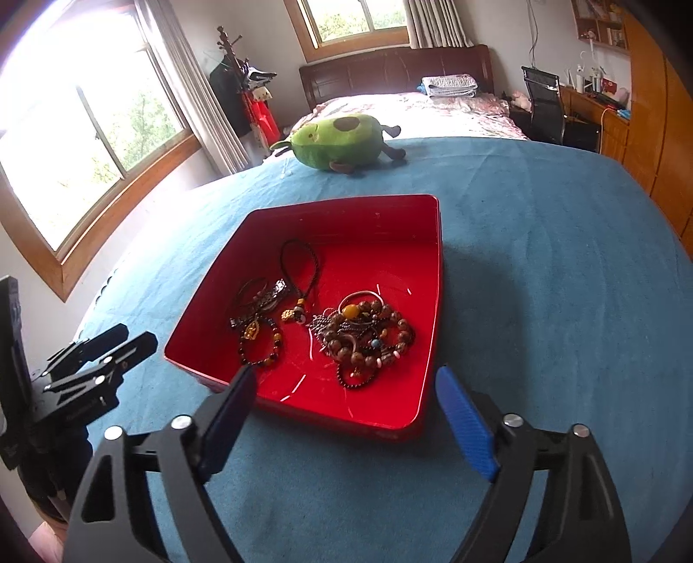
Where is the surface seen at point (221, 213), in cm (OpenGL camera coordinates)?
(-27.8, 18.4, -53.0)

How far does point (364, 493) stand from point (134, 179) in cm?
190.8

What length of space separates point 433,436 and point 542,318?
0.153 meters

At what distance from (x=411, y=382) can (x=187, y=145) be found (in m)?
2.116

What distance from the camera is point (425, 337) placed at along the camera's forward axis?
237 millimetres

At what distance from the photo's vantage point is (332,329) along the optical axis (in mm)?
245

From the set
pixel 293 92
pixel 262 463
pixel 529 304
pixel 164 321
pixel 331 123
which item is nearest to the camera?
pixel 262 463

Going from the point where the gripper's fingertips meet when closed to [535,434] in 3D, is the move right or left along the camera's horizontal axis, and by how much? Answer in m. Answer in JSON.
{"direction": "right", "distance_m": 0.057}

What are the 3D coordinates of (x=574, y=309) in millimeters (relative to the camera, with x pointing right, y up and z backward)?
(236, -15, -199)

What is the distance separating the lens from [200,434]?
0.211 ft

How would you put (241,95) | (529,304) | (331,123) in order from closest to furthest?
(529,304), (331,123), (241,95)

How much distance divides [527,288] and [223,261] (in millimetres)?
349

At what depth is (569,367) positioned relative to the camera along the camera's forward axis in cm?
17.2

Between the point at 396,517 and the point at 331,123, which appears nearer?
the point at 396,517

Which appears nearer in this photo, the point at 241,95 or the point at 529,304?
the point at 529,304

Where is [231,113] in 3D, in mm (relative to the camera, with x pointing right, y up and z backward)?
(-957, 1513, -1682)

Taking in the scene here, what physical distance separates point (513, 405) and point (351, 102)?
2.408 metres

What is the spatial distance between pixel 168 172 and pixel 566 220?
6.626 ft

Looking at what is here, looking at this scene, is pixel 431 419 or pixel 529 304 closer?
pixel 431 419

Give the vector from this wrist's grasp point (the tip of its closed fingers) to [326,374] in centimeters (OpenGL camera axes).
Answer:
(-1.9, -3.7, -11.2)

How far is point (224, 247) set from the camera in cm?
30.3

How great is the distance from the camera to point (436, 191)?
366 mm

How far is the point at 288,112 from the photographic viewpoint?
2224 mm

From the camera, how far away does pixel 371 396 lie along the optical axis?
218 mm

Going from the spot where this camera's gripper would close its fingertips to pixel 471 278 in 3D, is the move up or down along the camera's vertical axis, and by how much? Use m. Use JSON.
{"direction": "up", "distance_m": 0.054}

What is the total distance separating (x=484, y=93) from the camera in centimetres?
154.4

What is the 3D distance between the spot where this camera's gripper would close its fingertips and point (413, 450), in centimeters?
11.1
